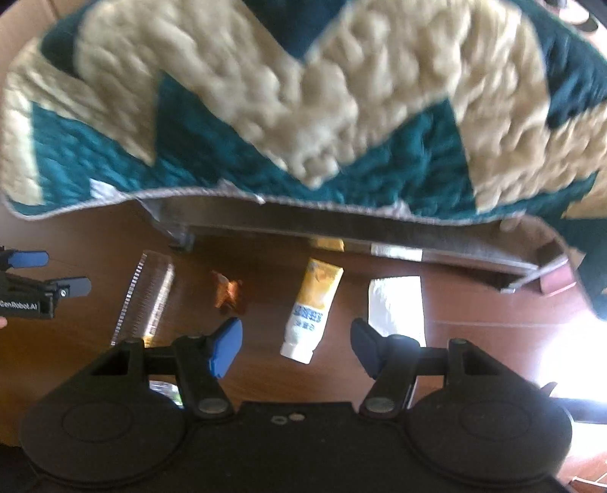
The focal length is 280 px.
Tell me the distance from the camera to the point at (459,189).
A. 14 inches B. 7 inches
B
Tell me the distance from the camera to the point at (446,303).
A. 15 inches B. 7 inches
A
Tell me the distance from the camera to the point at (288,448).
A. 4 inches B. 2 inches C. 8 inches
B
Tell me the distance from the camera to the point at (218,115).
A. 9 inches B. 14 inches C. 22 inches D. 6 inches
D
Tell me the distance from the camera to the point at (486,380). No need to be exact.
2 inches.
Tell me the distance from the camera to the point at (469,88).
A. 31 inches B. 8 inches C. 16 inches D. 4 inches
D
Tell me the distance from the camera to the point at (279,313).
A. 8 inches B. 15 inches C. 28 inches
B
